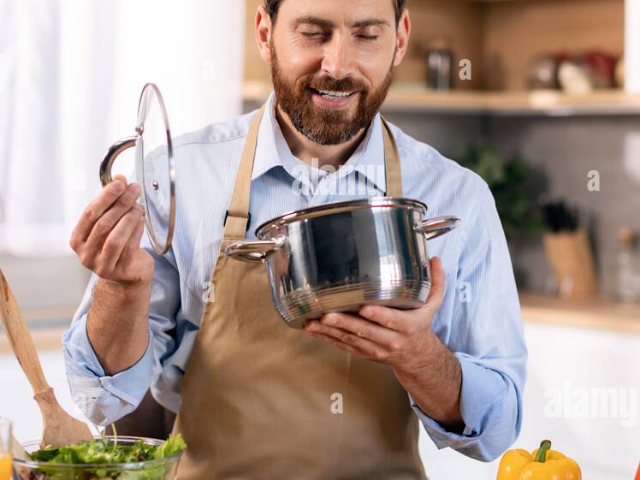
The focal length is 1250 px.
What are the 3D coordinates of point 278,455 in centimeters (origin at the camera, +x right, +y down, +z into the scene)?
(-6, 32, 188)

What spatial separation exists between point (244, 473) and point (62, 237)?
6.36 ft

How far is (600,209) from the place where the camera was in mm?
4426

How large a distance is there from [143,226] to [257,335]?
32 centimetres

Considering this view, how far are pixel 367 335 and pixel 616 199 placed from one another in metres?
2.97

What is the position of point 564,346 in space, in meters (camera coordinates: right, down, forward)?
(0.75, 0.32, 3.83)

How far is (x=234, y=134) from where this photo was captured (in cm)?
209

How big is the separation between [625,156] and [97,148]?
6.04 ft

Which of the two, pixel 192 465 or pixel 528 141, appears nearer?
pixel 192 465

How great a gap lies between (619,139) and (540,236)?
454 millimetres

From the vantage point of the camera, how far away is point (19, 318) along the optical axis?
1648 millimetres

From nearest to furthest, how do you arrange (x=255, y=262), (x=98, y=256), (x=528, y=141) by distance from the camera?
1. (x=98, y=256)
2. (x=255, y=262)
3. (x=528, y=141)

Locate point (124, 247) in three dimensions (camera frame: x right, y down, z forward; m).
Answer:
(-0.26, 0.01, 1.65)

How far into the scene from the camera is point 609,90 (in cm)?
414

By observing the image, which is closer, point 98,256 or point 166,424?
point 98,256

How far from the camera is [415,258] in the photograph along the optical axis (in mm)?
1544

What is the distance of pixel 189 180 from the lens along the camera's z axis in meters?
2.04

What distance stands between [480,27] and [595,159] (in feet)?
2.38

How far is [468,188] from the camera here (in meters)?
2.08

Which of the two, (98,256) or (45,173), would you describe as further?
(45,173)

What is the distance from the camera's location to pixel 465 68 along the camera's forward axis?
4609 mm

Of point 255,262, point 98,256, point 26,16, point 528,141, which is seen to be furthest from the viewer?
point 528,141

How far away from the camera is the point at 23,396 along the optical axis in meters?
3.29
